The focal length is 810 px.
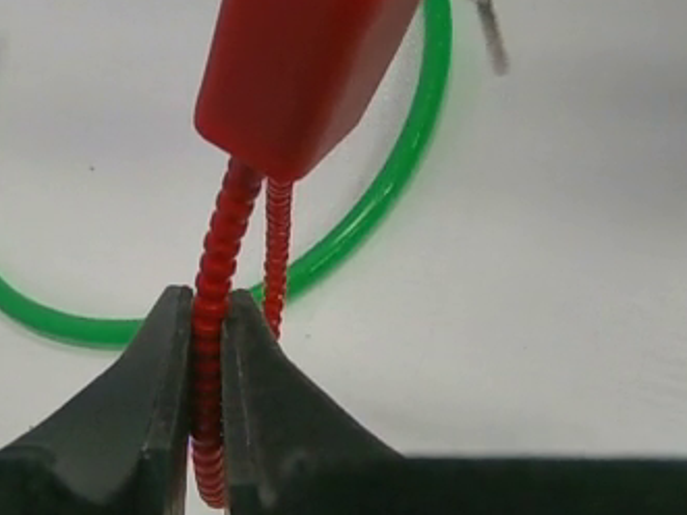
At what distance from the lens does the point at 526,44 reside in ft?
1.14

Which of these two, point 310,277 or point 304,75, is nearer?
point 304,75

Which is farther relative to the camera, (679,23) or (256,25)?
(679,23)

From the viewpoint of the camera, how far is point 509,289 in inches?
11.87

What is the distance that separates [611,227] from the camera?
0.30 metres

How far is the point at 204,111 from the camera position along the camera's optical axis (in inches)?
3.76

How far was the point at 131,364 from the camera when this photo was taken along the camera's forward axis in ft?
0.34

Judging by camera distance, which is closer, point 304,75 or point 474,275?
point 304,75

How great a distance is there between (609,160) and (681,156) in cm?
2.4

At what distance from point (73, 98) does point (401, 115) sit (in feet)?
0.63

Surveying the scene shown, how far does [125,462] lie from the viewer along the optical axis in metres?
0.07

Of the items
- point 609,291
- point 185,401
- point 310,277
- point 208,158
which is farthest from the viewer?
point 208,158

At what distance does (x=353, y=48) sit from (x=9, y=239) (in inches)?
13.96

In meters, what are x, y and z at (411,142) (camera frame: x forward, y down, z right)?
(0.331, -0.047, 0.027)

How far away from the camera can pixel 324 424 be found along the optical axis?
0.09 meters

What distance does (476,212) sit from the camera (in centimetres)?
31.9

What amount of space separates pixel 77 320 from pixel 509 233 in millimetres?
187

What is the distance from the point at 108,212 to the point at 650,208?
23.5 cm

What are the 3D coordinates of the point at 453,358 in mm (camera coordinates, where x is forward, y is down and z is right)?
(296, 35, 38)

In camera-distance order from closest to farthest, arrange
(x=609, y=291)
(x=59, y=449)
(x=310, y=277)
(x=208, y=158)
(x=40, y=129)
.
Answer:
(x=59, y=449) < (x=609, y=291) < (x=310, y=277) < (x=208, y=158) < (x=40, y=129)

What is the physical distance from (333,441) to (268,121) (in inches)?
1.44

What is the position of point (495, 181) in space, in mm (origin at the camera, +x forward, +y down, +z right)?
(322, -30, 58)

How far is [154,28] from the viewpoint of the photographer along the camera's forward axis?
43.1 cm
